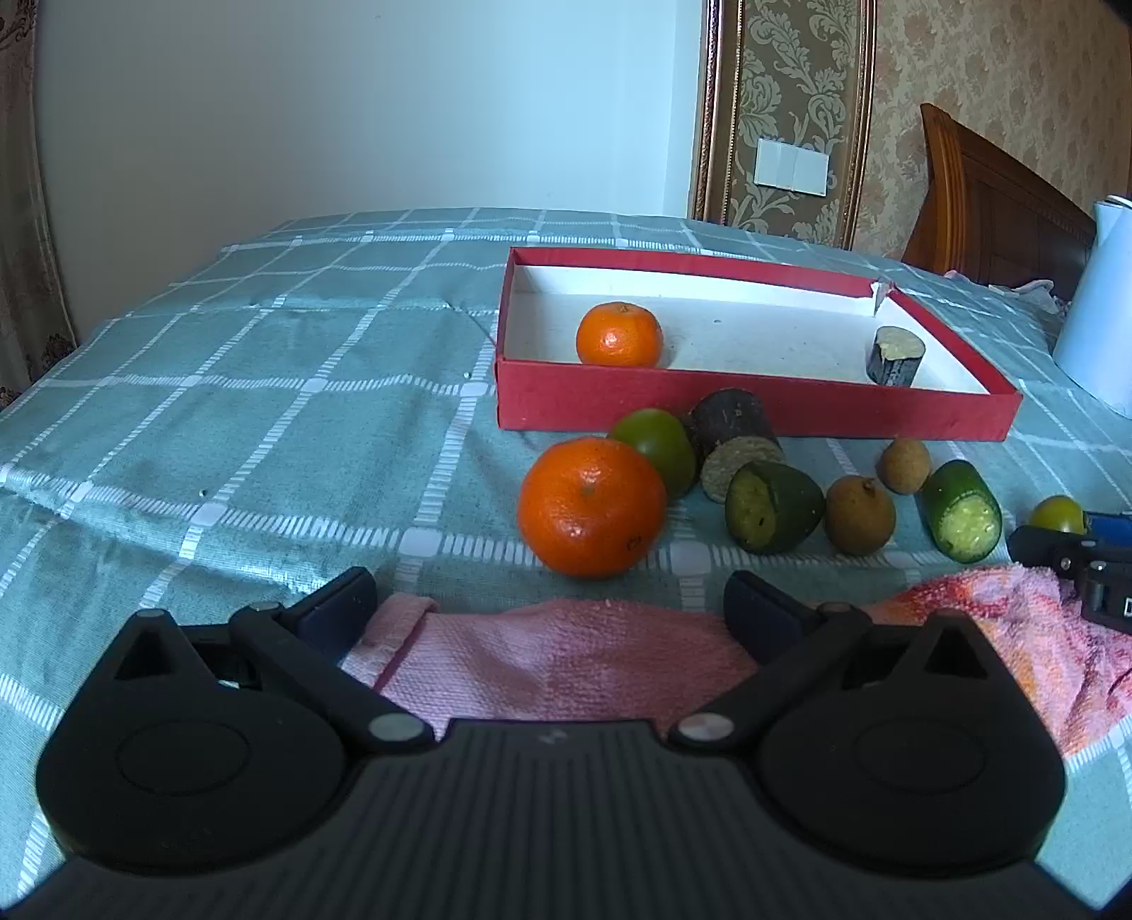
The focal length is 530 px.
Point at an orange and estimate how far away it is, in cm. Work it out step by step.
Position in the image: (591, 499)
Edges: (519, 499), (664, 515)
Size in the image = sqrt((664 - 519)^2 + (515 - 499)^2) = 146 px
Actual size: about 4.3 cm
Distance = focal length * actual size / size in the image = 530 * 4.3 / 146 = 15.6 cm
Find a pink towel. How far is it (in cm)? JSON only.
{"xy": [556, 659], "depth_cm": 11.9}
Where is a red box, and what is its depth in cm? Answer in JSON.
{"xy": [760, 327], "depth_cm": 33.7}
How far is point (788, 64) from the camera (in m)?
0.687
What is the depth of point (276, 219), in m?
0.757
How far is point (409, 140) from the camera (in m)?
0.743
